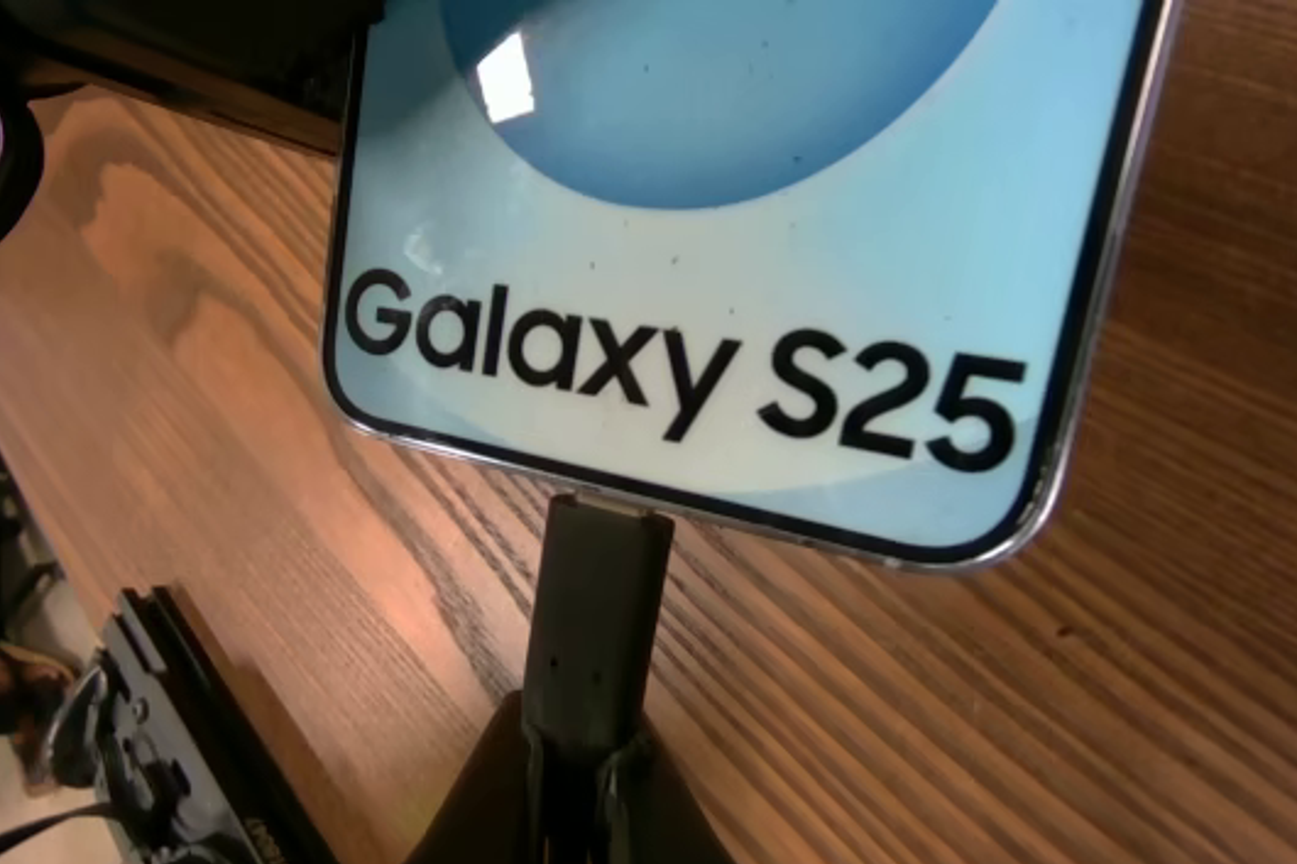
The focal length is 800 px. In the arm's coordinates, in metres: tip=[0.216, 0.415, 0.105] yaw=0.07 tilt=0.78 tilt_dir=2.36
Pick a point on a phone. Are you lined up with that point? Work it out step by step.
Phone: pixel (725, 233)
Where the gripper would land if lowered vertically: (834, 637)
Error right in the picture ≈ 0.030 m, ignoring height (the point only appears left of the landing spot because of the viewpoint)
Error up in the picture ≈ 0.048 m
Picture right, in the arm's axes = (cos(yaw), sin(yaw)) = (cos(0.07), sin(0.07)) = (0.998, 0.070)
Picture up, in the arm's axes = (-sin(yaw), cos(yaw)) = (-0.070, 0.998)
Move = error right * picture right + error up * picture up = 0.030 * (0.998, 0.070) + 0.048 * (-0.070, 0.998) = (0.027, 0.050) m
New position = tip + move = (0.216, 0.415) + (0.027, 0.050) = (0.243, 0.465) m
Distance to move = sqrt(0.027^2 + 0.050^2) = 0.057 m
Lined up (within 0.02 m)? 0.057 >= 0.02, so no
